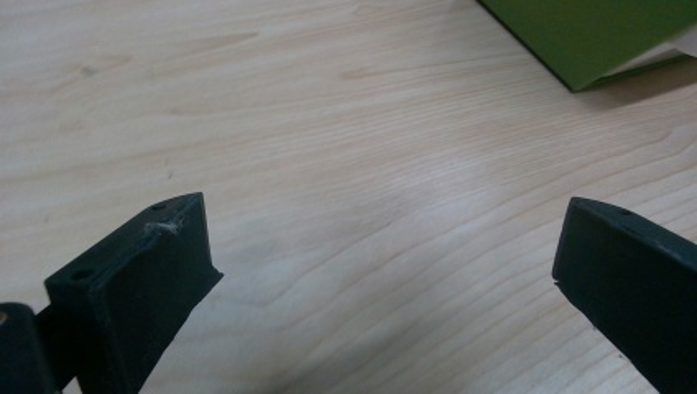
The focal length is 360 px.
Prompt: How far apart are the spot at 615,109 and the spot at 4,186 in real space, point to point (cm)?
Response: 30.0 centimeters

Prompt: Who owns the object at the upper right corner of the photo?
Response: The photo doesn't show who owns it, so I can't tell.

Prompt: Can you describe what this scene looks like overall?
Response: Two dark gripper fingers reach in from the lower left and right over a light wood-look surface. The space between them is empty, and part of a green object with something white at its edge is visible in the upper right corner.

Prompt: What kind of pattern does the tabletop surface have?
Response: It has a pale wood-grain pattern with fine, flowing lines.

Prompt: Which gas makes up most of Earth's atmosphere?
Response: Nitrogen

